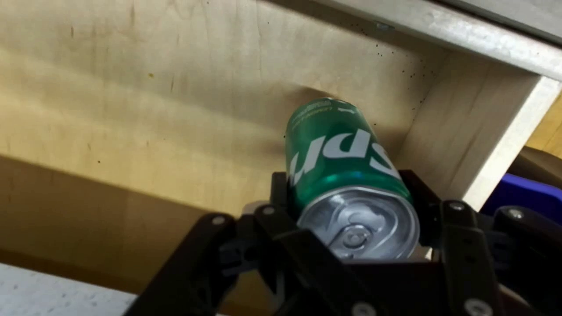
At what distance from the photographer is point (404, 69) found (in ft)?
0.73

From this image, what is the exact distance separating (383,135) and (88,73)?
22.4cm

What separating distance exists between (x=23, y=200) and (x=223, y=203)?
0.18 m

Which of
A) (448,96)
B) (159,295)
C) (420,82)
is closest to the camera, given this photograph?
(159,295)

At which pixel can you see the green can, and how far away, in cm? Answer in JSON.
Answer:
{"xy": [338, 144], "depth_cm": 14.5}

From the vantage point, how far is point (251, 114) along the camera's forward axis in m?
0.24

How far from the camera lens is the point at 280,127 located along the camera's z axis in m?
0.24

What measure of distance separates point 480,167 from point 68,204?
1.027ft

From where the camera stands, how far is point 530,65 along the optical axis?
135mm

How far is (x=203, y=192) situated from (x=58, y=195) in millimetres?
128

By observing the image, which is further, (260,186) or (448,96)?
(260,186)

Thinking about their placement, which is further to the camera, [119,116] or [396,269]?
[119,116]

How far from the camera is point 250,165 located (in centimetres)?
26.1

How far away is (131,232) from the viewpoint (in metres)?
0.29

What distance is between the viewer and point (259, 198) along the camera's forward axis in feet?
0.90

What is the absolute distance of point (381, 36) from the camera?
214 mm

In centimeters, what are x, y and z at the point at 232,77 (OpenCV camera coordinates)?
(-3.7, -5.8, 23.2)

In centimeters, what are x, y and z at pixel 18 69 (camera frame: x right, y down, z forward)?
(-19.5, -6.5, 23.7)
